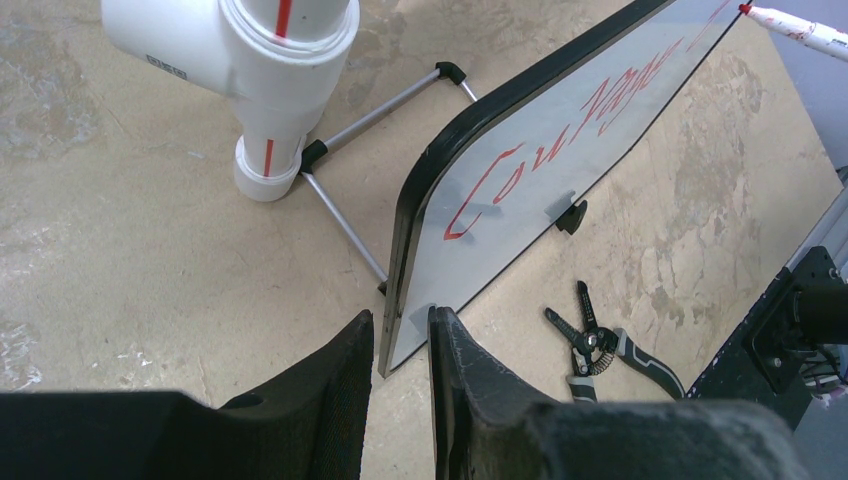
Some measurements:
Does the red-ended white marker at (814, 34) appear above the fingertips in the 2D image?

Yes

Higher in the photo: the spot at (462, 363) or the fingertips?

The fingertips

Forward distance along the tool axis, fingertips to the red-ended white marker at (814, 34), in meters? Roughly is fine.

Roughly 0.13 meters

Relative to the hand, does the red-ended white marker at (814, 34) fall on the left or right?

Right

